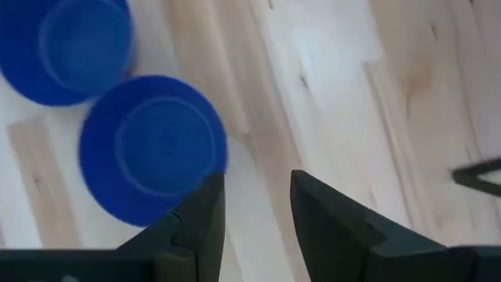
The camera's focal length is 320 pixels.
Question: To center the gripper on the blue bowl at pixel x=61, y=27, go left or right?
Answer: Left

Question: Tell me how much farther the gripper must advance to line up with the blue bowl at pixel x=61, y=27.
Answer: 20.8 centimeters

